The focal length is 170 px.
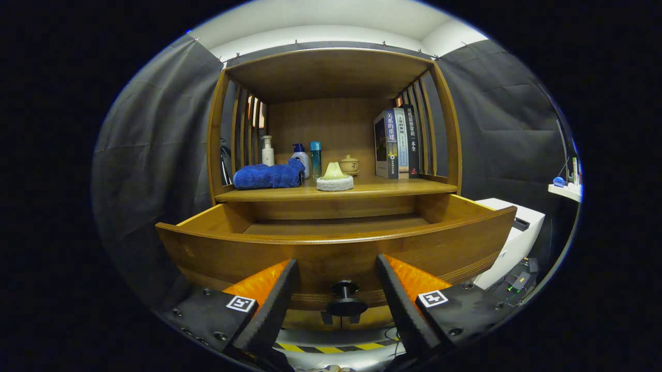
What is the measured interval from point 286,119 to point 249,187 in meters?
0.428

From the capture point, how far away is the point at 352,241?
13.5cm

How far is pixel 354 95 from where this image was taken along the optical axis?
585 mm

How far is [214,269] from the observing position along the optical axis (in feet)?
0.457

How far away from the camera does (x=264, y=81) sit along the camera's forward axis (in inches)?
15.12

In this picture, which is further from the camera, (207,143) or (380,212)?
(380,212)

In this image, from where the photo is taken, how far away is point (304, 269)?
0.454 ft

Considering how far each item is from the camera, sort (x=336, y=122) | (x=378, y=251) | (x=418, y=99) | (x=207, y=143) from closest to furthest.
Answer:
1. (x=378, y=251)
2. (x=207, y=143)
3. (x=418, y=99)
4. (x=336, y=122)

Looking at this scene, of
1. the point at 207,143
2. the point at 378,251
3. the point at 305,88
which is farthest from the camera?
the point at 305,88

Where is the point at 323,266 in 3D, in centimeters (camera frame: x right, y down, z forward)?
(-1.1, 8.3, 13.8)

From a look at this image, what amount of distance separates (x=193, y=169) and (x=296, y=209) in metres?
0.824

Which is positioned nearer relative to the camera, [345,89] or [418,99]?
[418,99]

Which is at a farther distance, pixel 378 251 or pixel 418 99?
pixel 418 99

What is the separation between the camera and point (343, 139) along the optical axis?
2.136ft

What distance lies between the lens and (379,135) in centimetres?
54.5

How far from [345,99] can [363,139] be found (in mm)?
217

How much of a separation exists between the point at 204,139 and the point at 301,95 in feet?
2.568

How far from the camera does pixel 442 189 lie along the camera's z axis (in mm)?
308

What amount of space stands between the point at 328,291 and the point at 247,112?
1.942 ft

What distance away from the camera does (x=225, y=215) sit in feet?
1.006

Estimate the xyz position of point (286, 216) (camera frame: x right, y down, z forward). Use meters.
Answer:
(-0.146, 0.098, 0.480)

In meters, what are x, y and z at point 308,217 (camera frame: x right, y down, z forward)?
(-0.079, 0.101, 0.480)

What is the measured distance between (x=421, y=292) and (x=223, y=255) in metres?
0.187
